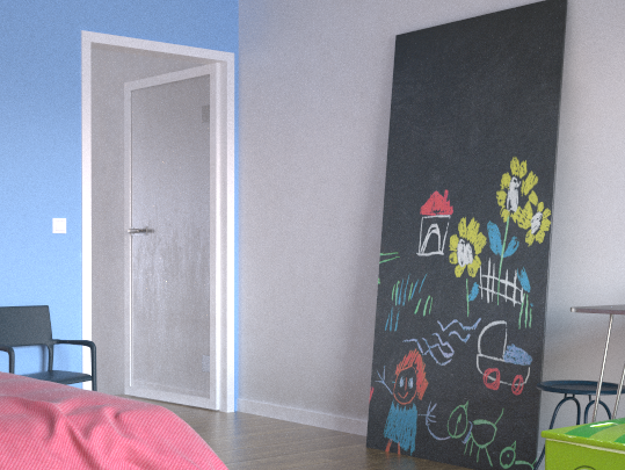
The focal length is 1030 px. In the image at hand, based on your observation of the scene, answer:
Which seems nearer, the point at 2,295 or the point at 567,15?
the point at 567,15

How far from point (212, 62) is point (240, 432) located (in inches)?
86.4

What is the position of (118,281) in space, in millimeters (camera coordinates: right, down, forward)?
(-1358, 324, 7114)

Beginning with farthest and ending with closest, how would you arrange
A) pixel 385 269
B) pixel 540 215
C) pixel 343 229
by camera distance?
pixel 343 229 → pixel 385 269 → pixel 540 215

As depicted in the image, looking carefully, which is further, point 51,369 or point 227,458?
point 51,369

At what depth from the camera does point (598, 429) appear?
3.07 metres

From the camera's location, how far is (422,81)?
16.4ft

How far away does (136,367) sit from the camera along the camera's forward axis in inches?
261

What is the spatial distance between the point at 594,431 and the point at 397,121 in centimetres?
237

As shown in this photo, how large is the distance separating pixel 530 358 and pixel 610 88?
114 cm

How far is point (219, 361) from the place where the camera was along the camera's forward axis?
20.0 ft

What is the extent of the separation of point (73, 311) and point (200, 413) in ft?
3.53

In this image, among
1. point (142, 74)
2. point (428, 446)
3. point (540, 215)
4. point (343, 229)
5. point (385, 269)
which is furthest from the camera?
point (142, 74)

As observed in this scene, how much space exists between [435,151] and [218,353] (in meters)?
1.97

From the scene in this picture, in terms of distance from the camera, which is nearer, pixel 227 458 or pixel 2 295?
pixel 227 458

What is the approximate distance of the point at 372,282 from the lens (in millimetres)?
5302

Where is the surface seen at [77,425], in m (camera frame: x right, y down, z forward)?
(-0.71, 0.58, 3.04)

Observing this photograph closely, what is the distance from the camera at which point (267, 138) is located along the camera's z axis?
5.94m

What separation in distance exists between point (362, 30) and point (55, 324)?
7.24 feet

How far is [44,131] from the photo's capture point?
5.27 m

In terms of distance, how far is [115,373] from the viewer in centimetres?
714

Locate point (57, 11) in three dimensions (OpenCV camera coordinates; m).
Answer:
(-1.34, -1.18, 5.33)

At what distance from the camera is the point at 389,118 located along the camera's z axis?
5.24m
